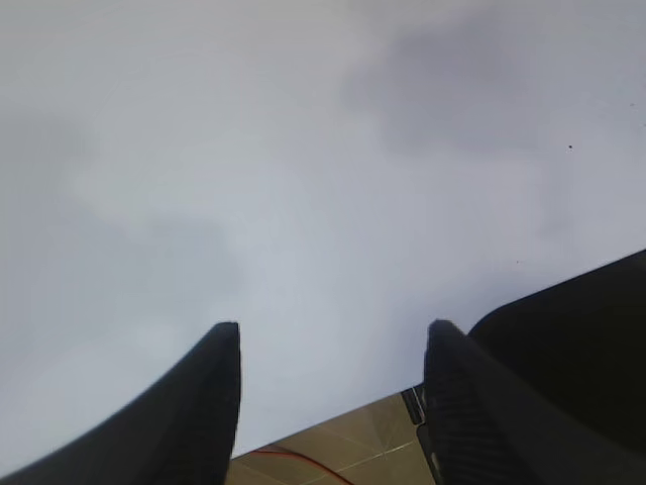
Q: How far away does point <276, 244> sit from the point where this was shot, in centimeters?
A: The camera depth at point <276, 244> is 30.0 cm.
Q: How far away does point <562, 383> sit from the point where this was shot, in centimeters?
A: The camera depth at point <562, 383> is 29.1 cm.
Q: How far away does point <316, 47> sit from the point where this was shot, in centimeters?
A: The camera depth at point <316, 47> is 29.6 cm.
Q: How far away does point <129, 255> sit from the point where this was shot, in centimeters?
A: The camera depth at point <129, 255> is 30.6 cm.
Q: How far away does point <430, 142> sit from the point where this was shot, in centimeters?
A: The camera depth at point <430, 142> is 29.3 cm.
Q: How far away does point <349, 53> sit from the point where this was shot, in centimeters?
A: The camera depth at point <349, 53> is 29.5 cm.
